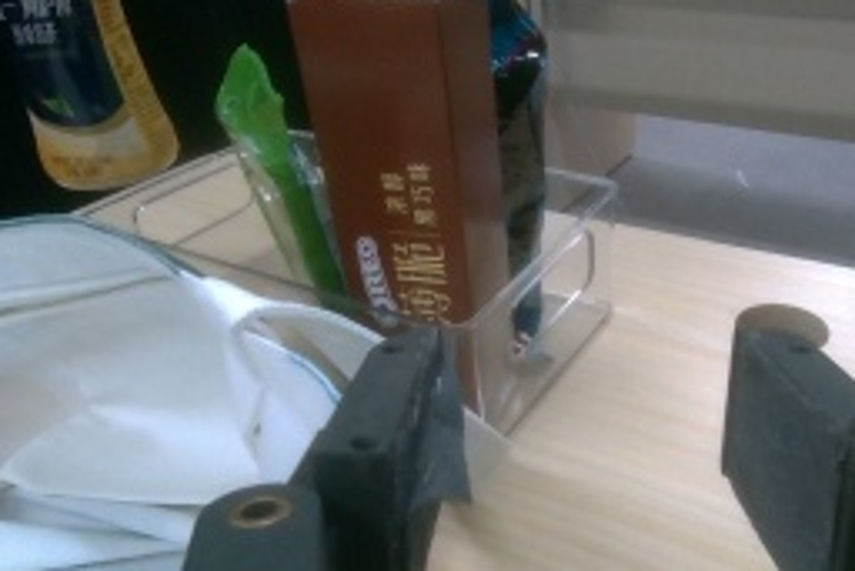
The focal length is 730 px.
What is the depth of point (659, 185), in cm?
212.1
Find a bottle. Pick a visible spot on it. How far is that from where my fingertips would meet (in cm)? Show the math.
Where the fingertips would meet: at (577, 377), depth ~ 11.2 cm
Bottle: at (105, 135), depth ~ 31.0 cm
Forward = object depth - fingertip depth = 31.0 - 11.2 = 19.8 cm
Right of the fingertips ~ -18.7 cm
Down from the fingertips ~ -9.3 cm
Straight-line distance = sqrt(forward**2 + right**2 + down**2) = sqrt(19.8**2 + (-18.7)**2 + (-9.3)**2) = 28.8 cm
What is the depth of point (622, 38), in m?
1.588
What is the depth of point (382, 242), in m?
0.278
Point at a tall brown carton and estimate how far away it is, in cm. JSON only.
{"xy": [389, 28], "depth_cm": 23.2}
